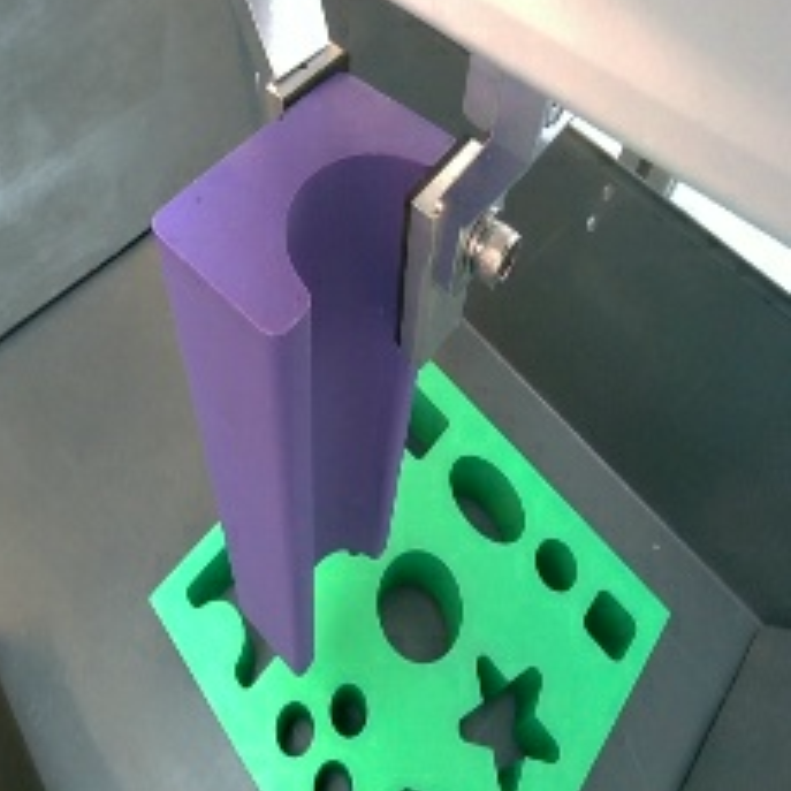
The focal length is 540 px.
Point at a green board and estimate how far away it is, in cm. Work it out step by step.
Position in the image: (530, 623)
Edge pixels: (254, 777), (586, 524)
Span in pixels = sqrt((586 - 254)**2 + (777 - 524)**2) = 417 px
True span ~ 23.8 cm
Distance = focal length * true span / span in pixels = 540 * 23.8 / 417 = 30.8 cm
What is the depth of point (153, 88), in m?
0.524
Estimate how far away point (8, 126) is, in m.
0.458
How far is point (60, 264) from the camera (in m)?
0.501
